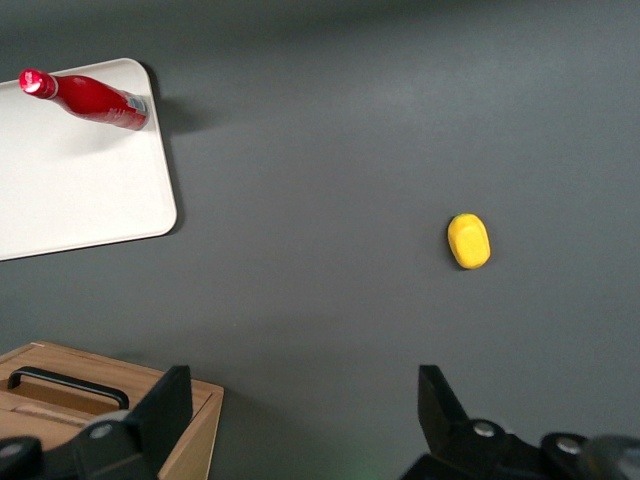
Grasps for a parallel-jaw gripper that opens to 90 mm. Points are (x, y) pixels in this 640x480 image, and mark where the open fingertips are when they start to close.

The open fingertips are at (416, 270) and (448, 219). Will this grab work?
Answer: No

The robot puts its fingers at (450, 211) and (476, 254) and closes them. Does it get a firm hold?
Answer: No

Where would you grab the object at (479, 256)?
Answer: [[441, 246], [489, 233]]

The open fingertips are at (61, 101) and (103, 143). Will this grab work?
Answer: No

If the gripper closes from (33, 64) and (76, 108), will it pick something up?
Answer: Yes

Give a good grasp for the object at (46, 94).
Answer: [[55, 111], [58, 69]]

